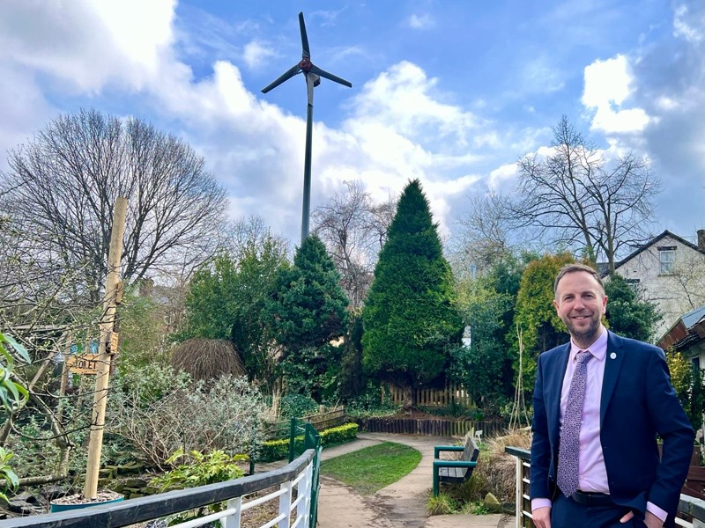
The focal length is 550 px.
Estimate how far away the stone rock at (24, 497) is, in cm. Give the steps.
Opposite edges: (10, 498), (35, 501)
Physical size ≈ 34.3 cm
Size in the image = √((35 − 10)² + (501 − 498)²) = 25 px
Distance = focal length × physical size / size in the image = 550 × 34.3 / 25 = 754.6 cm
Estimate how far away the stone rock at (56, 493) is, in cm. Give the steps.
Opposite edges: (42, 496), (69, 486)
Physical size ≈ 36.2 cm
Size in the image = √((69 − 42)² + (496 − 486)²) = 29 px
Distance = focal length × physical size / size in the image = 550 × 36.2 / 29 = 686.6 cm
